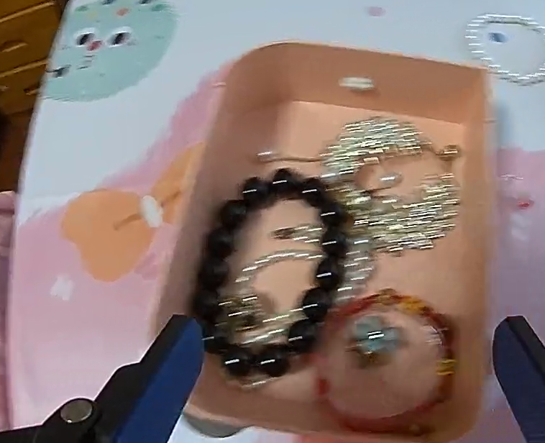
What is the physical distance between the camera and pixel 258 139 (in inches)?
9.37

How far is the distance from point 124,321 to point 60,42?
0.770ft

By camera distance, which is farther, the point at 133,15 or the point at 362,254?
the point at 133,15

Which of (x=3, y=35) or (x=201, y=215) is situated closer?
(x=201, y=215)

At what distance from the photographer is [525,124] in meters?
0.23

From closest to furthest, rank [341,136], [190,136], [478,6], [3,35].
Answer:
[341,136] < [190,136] < [478,6] < [3,35]

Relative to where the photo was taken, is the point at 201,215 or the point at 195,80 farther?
the point at 195,80

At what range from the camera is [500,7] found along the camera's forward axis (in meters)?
0.28

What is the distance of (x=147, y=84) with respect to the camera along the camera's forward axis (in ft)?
0.90

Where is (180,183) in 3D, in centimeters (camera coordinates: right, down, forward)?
(-5.1, -2.1, 24.0)

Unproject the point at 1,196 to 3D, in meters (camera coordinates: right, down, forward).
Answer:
(-0.350, -0.028, 0.489)

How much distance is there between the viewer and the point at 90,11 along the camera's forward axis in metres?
0.32

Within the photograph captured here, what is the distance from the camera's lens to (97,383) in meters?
0.20

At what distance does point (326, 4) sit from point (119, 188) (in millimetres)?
190

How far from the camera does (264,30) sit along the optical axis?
28.4 cm

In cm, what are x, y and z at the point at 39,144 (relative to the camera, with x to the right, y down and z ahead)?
(-15.8, -4.9, 26.5)

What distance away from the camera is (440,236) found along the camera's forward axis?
207mm

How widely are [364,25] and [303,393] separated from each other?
235 millimetres

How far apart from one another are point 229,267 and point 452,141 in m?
0.14

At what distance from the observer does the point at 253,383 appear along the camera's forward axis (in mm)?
187

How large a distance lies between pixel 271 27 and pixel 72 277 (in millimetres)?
203

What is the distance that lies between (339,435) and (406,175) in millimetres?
137

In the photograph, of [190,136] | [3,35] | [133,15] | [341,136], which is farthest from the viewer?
[3,35]
